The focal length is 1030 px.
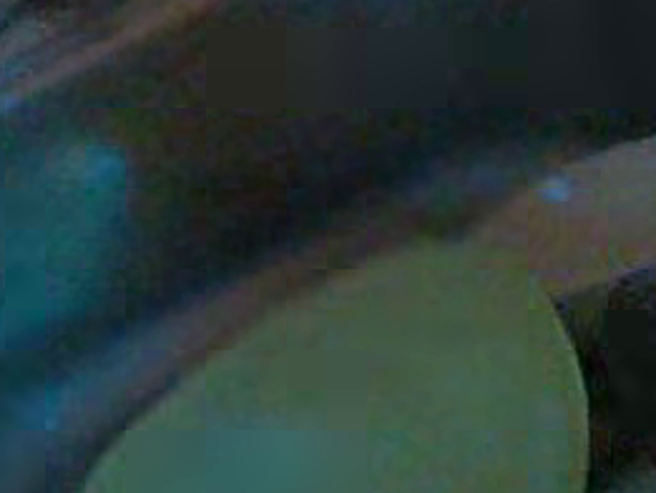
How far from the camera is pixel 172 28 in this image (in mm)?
512

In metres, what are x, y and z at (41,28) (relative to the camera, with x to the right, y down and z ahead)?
(-0.152, -0.116, 0.522)

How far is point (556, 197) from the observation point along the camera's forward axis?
561mm

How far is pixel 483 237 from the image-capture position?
0.568 meters

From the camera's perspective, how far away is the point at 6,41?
521 mm

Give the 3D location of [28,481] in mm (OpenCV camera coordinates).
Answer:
(-146, 115, 481)

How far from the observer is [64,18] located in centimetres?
52.2

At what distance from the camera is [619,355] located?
0.349 ft

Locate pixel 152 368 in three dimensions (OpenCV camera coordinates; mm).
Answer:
(-93, 65, 530)

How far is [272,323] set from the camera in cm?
49.2

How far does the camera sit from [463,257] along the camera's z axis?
1.547ft

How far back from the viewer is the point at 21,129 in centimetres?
47.5
